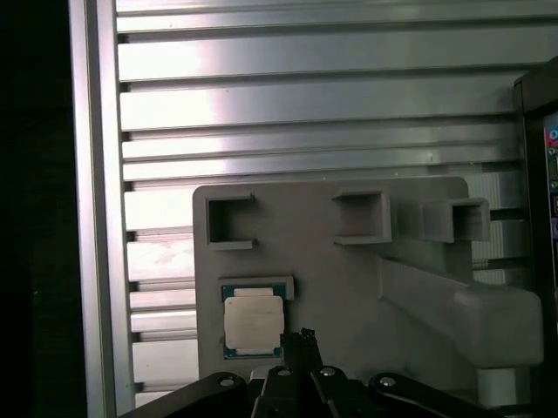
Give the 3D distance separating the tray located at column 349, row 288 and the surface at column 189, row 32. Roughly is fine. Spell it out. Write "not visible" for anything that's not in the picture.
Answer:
two hundred forty-one millimetres
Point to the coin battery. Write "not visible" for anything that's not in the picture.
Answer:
not visible
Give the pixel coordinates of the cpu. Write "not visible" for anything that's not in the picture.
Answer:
column 253, row 324
